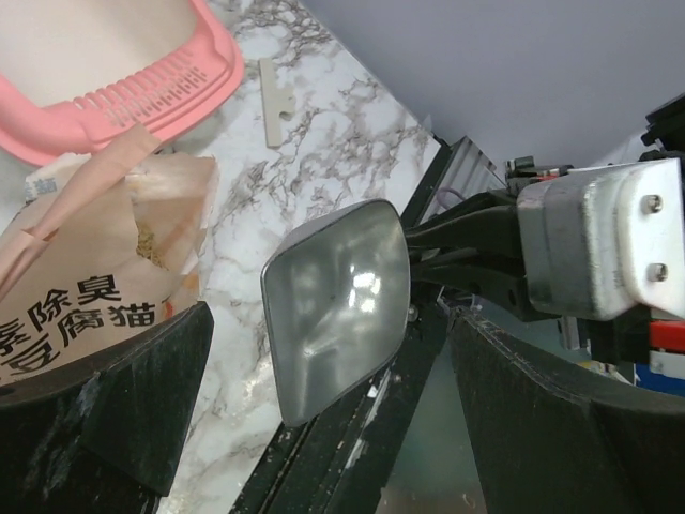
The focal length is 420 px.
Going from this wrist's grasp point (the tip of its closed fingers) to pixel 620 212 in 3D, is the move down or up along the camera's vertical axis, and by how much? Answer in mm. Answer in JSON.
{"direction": "up", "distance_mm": 32}

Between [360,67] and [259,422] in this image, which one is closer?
[259,422]

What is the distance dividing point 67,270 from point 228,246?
0.936ft

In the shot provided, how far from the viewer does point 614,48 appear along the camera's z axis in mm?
597

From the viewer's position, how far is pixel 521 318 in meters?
0.183

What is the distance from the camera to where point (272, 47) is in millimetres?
640

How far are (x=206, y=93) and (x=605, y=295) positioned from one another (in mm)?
439

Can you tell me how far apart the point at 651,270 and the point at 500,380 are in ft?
0.191

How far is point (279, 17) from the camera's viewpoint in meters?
0.666

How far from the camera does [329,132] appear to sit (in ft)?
2.120

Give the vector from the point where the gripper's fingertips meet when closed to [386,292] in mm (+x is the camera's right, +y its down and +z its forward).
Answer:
(30, -1, 89)

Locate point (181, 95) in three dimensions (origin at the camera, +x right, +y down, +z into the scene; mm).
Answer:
(-168, -170, 426)

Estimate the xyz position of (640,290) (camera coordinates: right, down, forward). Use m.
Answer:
(0.082, 0.008, 0.115)

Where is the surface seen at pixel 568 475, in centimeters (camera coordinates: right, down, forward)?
(3.7, 3.6, 6.9)

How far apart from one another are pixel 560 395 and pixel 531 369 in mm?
15

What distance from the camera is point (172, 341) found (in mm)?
116

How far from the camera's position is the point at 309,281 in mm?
209

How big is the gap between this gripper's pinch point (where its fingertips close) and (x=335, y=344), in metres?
0.067

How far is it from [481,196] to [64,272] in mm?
240

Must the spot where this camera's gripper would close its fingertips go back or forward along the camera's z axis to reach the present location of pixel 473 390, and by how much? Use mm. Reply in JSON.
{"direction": "back", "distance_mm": 29}

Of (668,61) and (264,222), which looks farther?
(668,61)

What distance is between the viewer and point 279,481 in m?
0.461

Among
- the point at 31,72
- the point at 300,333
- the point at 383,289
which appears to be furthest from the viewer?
the point at 31,72

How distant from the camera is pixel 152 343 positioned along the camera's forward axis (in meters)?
0.105

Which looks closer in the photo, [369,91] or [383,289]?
[383,289]

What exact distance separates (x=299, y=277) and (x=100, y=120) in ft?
0.982

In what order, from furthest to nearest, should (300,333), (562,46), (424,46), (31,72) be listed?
(424,46), (562,46), (31,72), (300,333)
